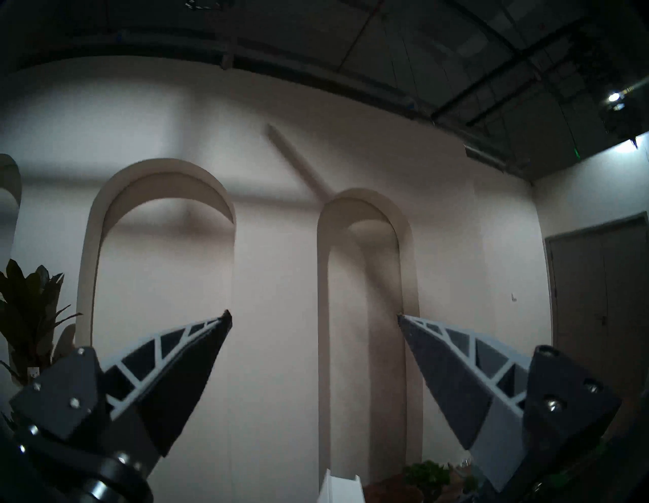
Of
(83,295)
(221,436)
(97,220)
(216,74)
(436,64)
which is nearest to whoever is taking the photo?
(83,295)

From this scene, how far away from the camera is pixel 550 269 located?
9.888ft

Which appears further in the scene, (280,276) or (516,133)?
(516,133)

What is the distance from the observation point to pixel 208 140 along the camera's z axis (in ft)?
4.682

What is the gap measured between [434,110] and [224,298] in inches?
99.97

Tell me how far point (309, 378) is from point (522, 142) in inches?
149.10

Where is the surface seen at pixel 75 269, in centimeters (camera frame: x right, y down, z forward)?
(-122.6, 9.9, 103.6)

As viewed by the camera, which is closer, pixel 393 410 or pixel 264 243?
pixel 264 243

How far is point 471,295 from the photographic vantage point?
199.6cm

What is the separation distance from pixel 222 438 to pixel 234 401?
350 millimetres

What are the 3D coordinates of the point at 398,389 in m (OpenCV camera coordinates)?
(0.598, 1.053, 1.765)

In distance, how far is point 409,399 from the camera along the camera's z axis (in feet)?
5.646

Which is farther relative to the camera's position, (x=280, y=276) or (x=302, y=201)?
(x=302, y=201)

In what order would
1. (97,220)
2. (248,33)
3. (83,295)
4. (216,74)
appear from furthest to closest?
(248,33), (216,74), (97,220), (83,295)

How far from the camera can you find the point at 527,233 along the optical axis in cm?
298.7

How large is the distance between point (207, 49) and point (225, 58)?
0.172 m

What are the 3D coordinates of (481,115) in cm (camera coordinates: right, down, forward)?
(192.8, -160.5, 261.9)

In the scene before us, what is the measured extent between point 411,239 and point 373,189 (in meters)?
0.490

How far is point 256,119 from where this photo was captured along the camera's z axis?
1.582m

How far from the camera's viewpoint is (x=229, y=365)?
4.053 ft

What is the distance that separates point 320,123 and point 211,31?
3.788 feet

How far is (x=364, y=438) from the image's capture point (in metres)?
1.594

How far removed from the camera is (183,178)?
1.513m
